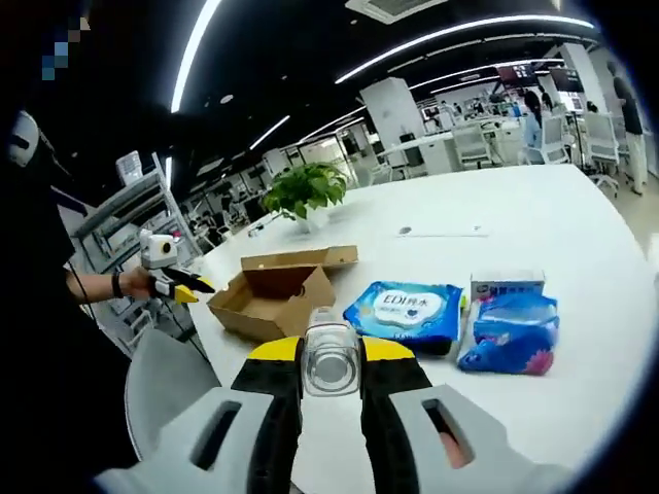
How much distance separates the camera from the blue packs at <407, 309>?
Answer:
11.8 in
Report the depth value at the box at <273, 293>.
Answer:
22.8 in
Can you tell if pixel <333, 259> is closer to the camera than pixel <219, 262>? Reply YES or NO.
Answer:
YES
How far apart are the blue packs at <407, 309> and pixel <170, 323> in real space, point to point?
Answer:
110.0 in
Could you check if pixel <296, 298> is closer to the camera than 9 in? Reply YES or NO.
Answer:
NO
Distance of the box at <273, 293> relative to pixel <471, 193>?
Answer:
28.6 in
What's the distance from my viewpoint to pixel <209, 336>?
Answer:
20.0 in
